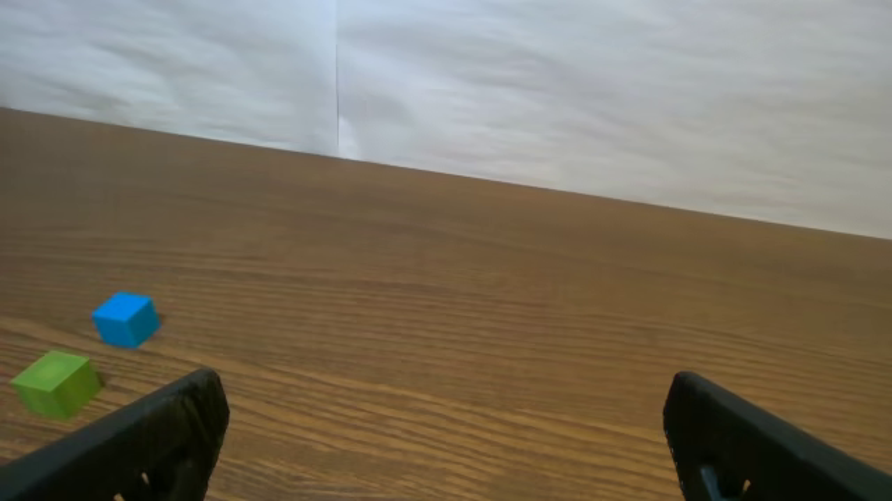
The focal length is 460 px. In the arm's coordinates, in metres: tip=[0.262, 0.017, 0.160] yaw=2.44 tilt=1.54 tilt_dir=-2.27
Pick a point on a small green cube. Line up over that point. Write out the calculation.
Small green cube: at (57, 384)
Spot straight below the gripper: below the image
Error right in the image ≈ -0.211 m
Error up in the image ≈ 0.111 m
Image right, in the arm's axes = (cos(yaw), sin(yaw)) = (cos(2.44), sin(2.44)) = (-0.764, 0.645)
Image up, in the arm's axes = (-sin(yaw), cos(yaw)) = (-0.645, -0.764)
Move = error right × image right + error up × image up = -0.211 × (-0.764, 0.645) + 0.111 × (-0.645, -0.764) = (0.090, -0.221) m
Goal = tip + move = (0.262, 0.017) + (0.090, -0.221) = (0.352, -0.204) m
Distance to move = √(0.090² + (-0.221)²) = 0.239 m
Lined up before moving (within 0.02 m)? 0.239 ≥ 0.02, so no
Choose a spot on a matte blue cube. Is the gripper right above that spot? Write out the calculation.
Matte blue cube: at (126, 317)
Spot straight below the gripper: below the image
Error right in the image ≈ -0.211 m
Error up in the image ≈ 0.172 m
Image right, in the arm's axes = (cos(yaw), sin(yaw)) = (cos(2.44), sin(2.44)) = (-0.764, 0.645)
Image up, in the arm's axes = (-sin(yaw), cos(yaw)) = (-0.645, -0.764)
Move = error right × image right + error up × image up = -0.211 × (-0.764, 0.645) + 0.172 × (-0.645, -0.764) = (0.050, -0.268) m
Goal = tip + move = (0.262, 0.017) + (0.050, -0.268) = (0.312, -0.251) m
Distance to move = √(0.050² + (-0.268)²) = 0.273 m
Lined up (within 0.02 m)? 0.273 ≥ 0.02, so no
